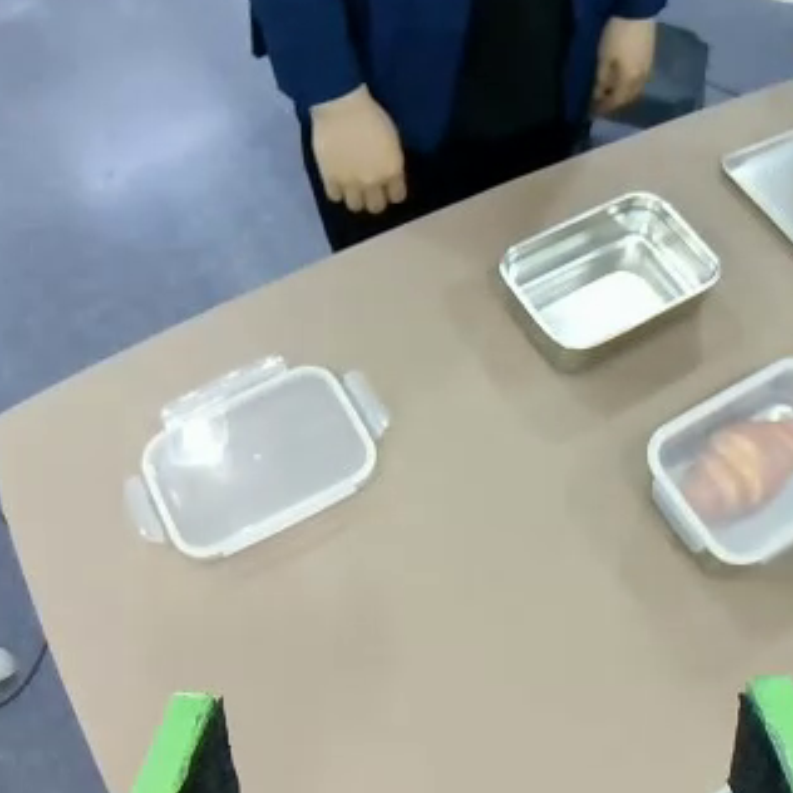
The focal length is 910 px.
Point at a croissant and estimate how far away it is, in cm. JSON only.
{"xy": [749, 463], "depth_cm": 74.4}
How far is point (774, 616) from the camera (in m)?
0.716
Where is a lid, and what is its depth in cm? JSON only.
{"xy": [259, 450], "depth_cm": 76.0}
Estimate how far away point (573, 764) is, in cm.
65.8
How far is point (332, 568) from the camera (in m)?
0.723
